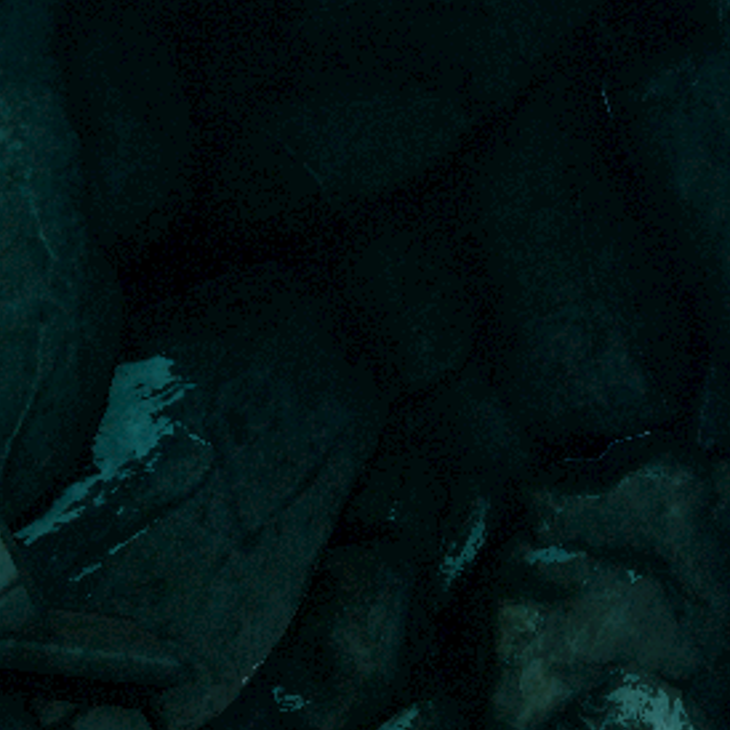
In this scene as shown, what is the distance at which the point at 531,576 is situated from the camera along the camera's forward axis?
39.1 ft

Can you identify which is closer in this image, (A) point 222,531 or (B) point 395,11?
(A) point 222,531

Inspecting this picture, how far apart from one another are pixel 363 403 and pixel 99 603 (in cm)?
448

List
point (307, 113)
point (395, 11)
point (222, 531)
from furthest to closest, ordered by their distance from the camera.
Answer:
point (307, 113), point (395, 11), point (222, 531)

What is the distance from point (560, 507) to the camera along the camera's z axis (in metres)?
12.1

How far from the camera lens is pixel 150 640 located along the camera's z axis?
4666mm

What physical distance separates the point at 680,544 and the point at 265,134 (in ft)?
24.4

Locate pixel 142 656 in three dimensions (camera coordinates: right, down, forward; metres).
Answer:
(-1.11, 1.36, 4.36)

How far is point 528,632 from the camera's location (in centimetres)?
1132

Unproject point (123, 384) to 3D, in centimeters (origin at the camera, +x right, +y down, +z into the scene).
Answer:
(-234, 14, 813)

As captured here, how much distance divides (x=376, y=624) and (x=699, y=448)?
16.1 ft

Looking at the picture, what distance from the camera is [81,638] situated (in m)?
4.36

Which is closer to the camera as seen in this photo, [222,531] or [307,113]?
[222,531]

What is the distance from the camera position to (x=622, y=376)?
12.0 m

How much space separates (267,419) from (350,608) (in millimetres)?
3041

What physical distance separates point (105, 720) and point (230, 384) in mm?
4596

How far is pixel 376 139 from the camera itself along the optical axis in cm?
1002

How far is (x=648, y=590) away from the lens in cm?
1202

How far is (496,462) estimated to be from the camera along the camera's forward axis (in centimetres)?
1257

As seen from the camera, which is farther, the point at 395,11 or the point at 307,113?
the point at 307,113

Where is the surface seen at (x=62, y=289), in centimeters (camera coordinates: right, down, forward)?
(-202, -52, 546)

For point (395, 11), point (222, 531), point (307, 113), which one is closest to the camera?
point (222, 531)

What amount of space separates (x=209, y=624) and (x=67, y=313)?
12.1 ft
